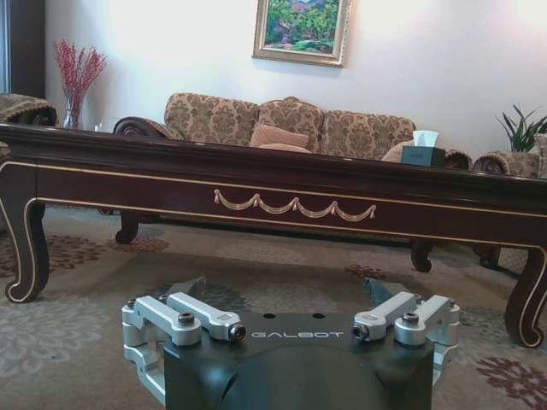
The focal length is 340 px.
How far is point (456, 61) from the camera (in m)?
2.959
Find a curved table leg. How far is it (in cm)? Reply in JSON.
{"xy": [528, 296], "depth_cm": 100.8}
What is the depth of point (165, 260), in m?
1.510
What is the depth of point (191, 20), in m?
2.915
